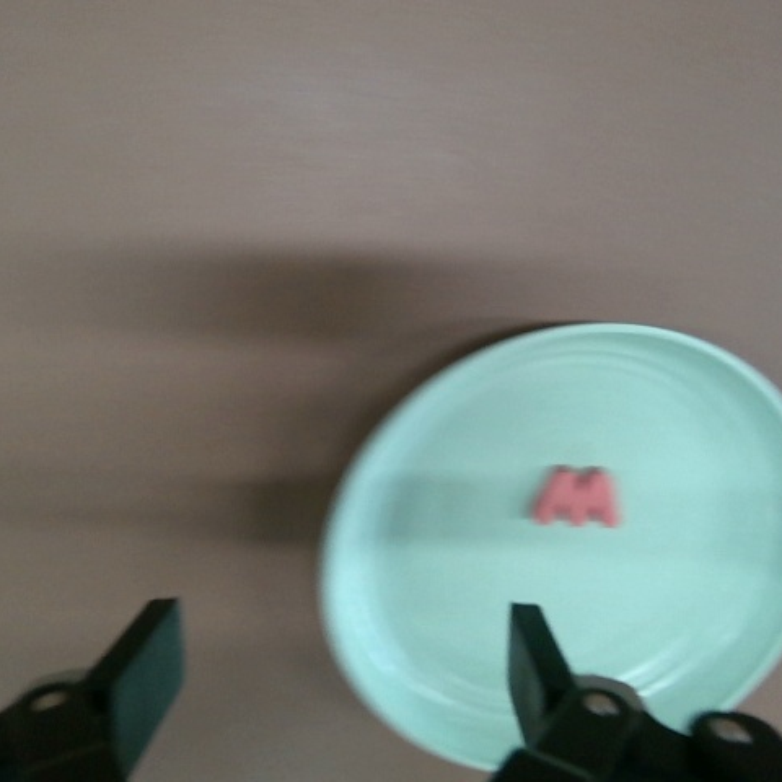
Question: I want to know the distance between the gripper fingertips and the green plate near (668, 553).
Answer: 16.5 cm.

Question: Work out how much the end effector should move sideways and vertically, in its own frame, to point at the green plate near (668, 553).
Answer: Right: 13.0 cm, down: 2.0 cm.

